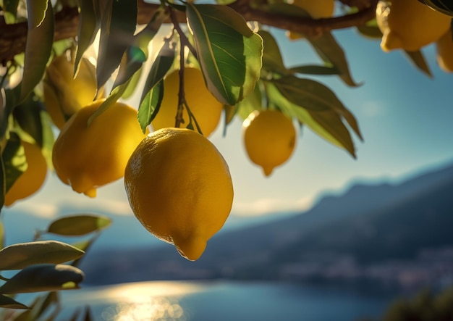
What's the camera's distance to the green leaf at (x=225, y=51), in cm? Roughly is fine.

52

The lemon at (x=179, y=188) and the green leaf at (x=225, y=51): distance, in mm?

107

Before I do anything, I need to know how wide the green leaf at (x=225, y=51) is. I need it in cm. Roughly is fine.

5

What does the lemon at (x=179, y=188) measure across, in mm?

73

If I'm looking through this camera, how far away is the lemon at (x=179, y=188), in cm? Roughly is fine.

49

